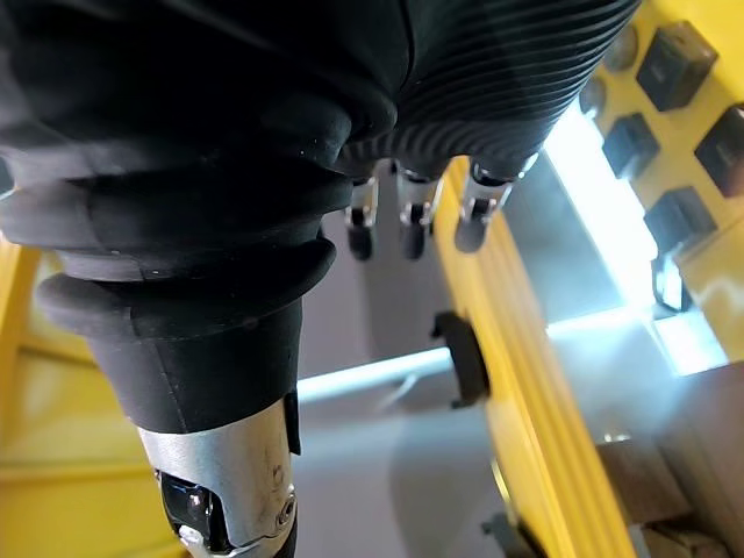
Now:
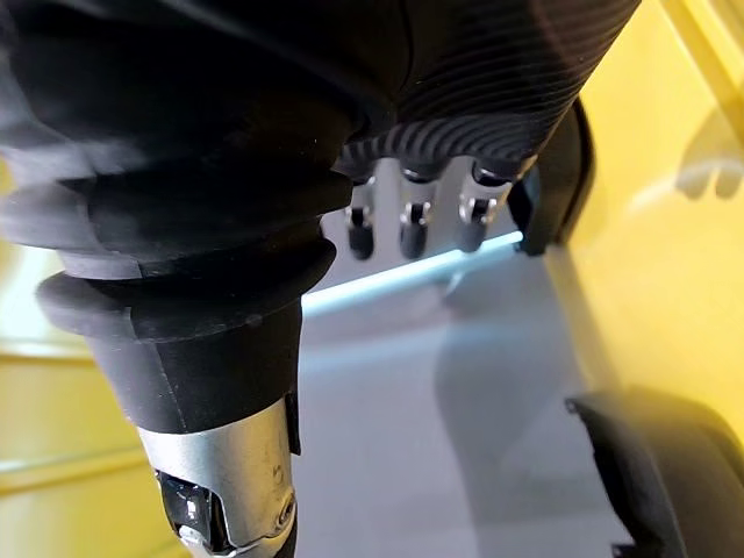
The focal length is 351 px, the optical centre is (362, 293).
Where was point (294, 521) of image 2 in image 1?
on the gripper
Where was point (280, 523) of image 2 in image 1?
on the gripper
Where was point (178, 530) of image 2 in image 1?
on the gripper
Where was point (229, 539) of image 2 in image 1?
on the gripper
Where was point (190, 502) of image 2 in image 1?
on the gripper
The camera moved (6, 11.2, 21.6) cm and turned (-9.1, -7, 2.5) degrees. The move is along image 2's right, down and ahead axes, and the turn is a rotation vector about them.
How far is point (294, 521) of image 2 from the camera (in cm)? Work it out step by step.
Same point in image 1: it moves with the camera, so can't triangulate
Depth ≈ 10.5 cm
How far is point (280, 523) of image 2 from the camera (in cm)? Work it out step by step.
Same point in image 1: it moves with the camera, so can't triangulate
Depth ≈ 9.6 cm
